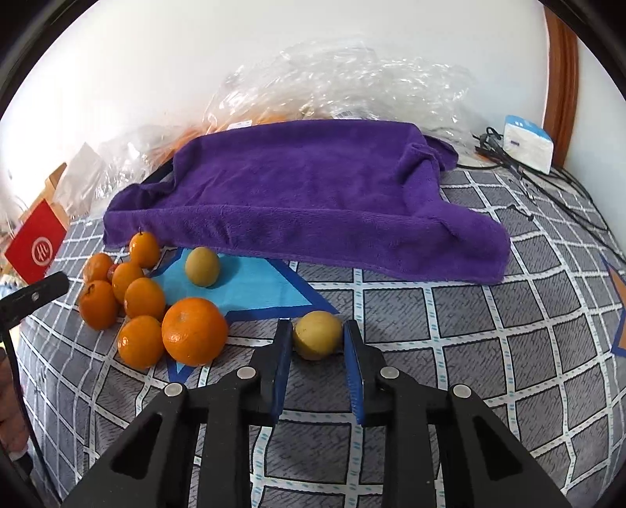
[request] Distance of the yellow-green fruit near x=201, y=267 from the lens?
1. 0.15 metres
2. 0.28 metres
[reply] 1
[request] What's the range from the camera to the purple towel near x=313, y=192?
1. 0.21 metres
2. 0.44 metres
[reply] 1
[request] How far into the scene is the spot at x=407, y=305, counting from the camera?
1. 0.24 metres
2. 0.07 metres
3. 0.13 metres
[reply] 3
